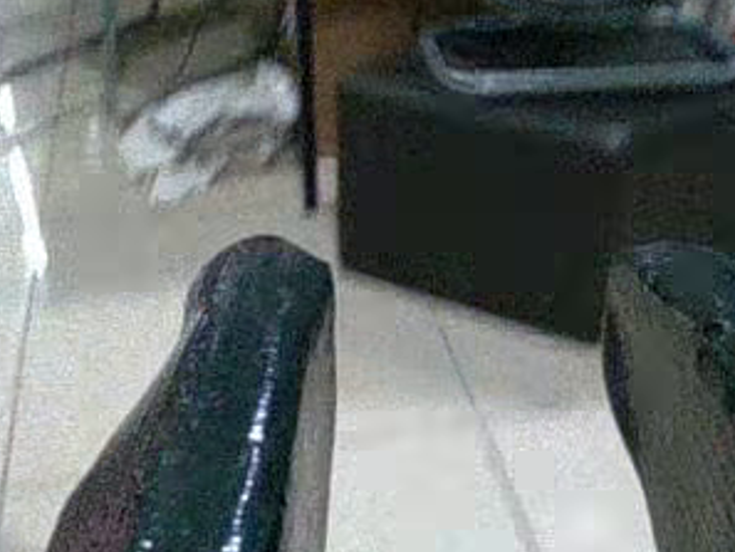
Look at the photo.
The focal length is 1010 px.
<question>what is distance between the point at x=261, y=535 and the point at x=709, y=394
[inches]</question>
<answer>approx. 1.3 in</answer>
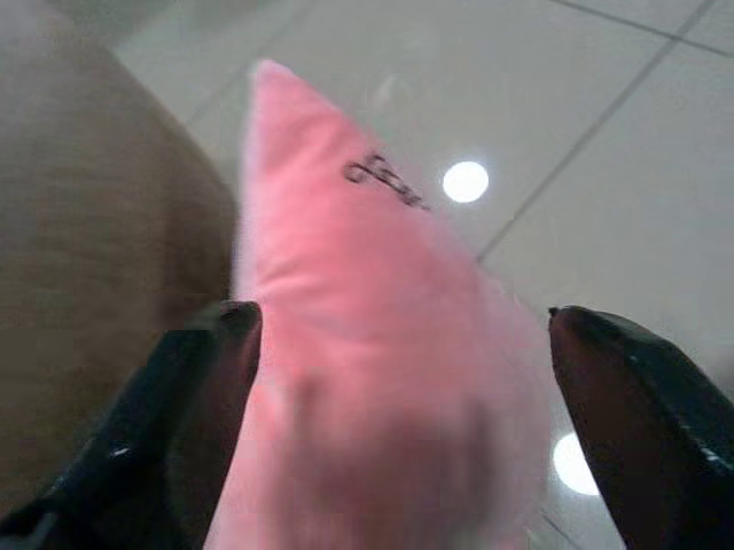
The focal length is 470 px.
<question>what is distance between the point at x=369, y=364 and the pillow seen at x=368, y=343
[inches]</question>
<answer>approx. 0.3 in</answer>
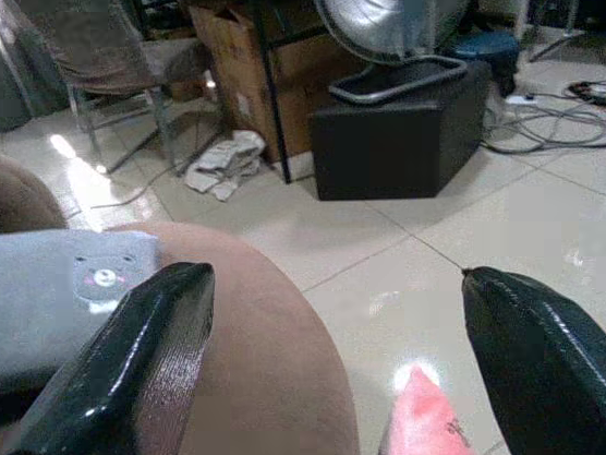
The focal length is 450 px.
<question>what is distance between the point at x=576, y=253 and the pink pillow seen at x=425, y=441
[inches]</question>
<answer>approx. 33.5 in</answer>
